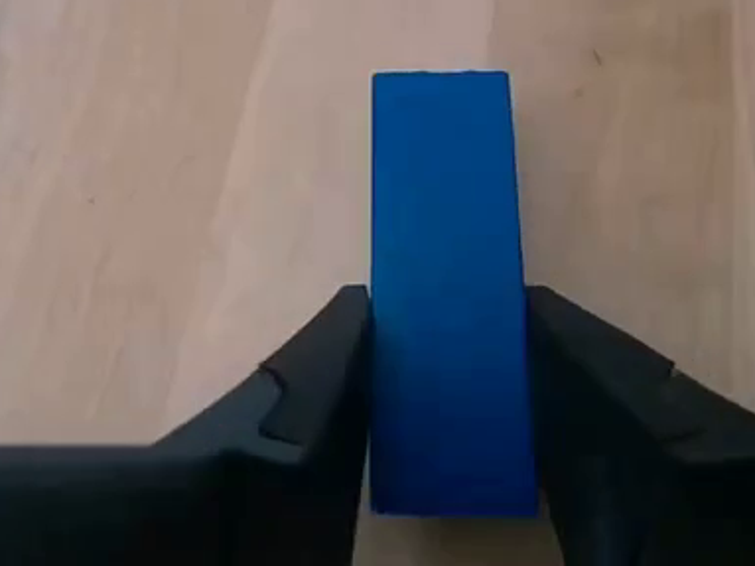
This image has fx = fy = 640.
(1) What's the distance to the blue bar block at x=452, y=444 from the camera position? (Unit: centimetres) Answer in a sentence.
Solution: In camera coordinates, the blue bar block at x=452, y=444 has a depth of 9.1 centimetres.
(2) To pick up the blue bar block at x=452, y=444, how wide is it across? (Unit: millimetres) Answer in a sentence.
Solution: Width-wise, the blue bar block at x=452, y=444 comes in at 23 millimetres.
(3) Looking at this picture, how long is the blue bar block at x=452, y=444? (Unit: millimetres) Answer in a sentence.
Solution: Measured end to end, the blue bar block at x=452, y=444 is approximately 68 millimetres.
